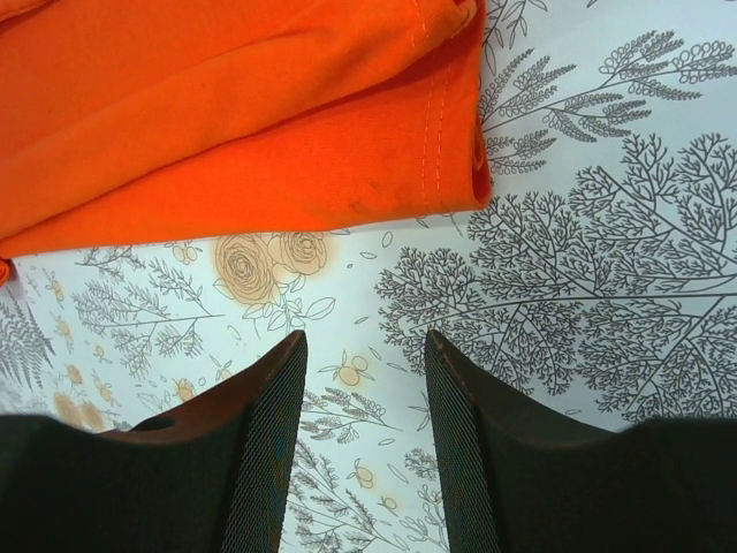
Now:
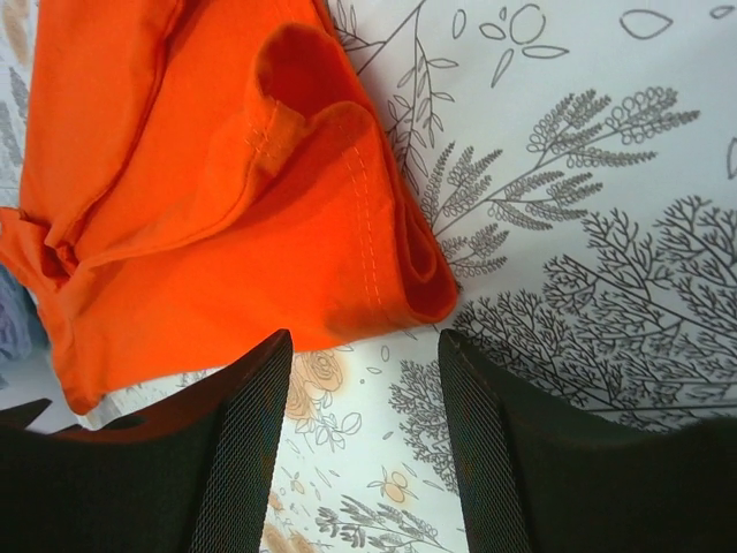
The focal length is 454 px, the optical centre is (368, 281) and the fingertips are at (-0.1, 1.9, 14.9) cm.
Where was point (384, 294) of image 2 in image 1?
[446, 179]
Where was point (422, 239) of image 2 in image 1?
[479, 134]
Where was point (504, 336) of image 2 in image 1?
[519, 231]
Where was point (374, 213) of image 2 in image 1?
[454, 103]
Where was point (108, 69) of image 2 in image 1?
out of view
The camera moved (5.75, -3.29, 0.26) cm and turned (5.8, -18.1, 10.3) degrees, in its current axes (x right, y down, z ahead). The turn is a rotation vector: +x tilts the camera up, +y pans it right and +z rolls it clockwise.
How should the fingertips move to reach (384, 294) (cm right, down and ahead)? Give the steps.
Same point in image 1: (446, 179)
Lens distortion: small
With the camera's turn undone = (446, 179) rotated by (-5.8, 18.1, -10.3) degrees = (586, 191)
Disparity in x = 586 - 384 = 202 px
Pixels from centre = 586 - 368 = 218 px
Depth = (focal length * move right - pixels from centre * move ahead) / disparity = (454 * 5.75 - 218 * 0.26) / 202 = (2610.5 - 56.68) / 202 = 2553.82 / 202 = 12.6 cm
Right of the camera = (x - centre x) * depth / focal length = (384 - 368) * 12.6 / 454 = 0.4 cm
Down from the camera = (y - centre y) * depth / focal length = (294 - 281) * 12.6 / 454 = 0.4 cm
From the fingertips = (right, down, depth) - fingertips = (0.4, 0.4, 12.6) - (-0.1, 1.9, 14.9) = (0.5, -1.5, -2.3) cm
Between the fingers? no
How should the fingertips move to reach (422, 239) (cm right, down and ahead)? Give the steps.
Same point in image 1: (479, 134)
Lens distortion: small
With the camera's turn undone = (479, 134) rotated by (-5.8, 18.1, -10.3) degrees = (614, 135)
Disparity in x = 614 - 422 = 192 px
Pixels from centre = 614 - 368 = 246 px
Depth = (focal length * move right - pixels from centre * move ahead) / disparity = (454 * 5.75 - 246 * 0.26) / 192 = (2610.5 - 63.96) / 192 = 2546.54 / 192 = 13.3 cm
Right of the camera = (x - centre x) * depth / focal length = (422 - 368) * 13.3 / 454 = 1.6 cm
Down from the camera = (y - centre y) * depth / focal length = (239 - 281) * 13.3 / 454 = -1.2 cm
From the fingertips = (right, down, depth) - fingertips = (1.6, -1.2, 13.3) - (-0.1, 1.9, 14.9) = (1.7, -3.1, -1.6) cm
Between the fingers? no
